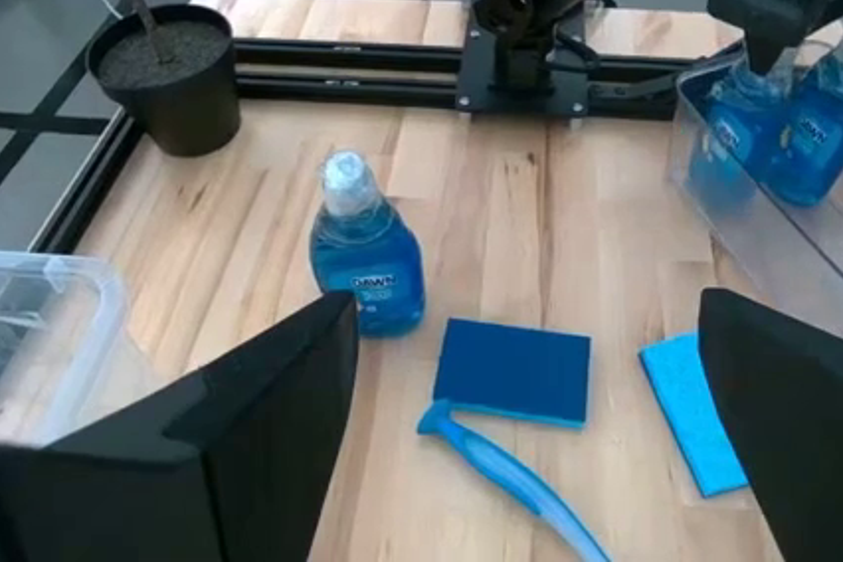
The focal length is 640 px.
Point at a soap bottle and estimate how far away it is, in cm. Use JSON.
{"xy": [745, 103], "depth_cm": 48.0}
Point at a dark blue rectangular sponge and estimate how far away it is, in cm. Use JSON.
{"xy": [513, 373], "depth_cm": 44.5}
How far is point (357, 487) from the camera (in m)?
0.409
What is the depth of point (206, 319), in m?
0.487
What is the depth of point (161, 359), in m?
0.466
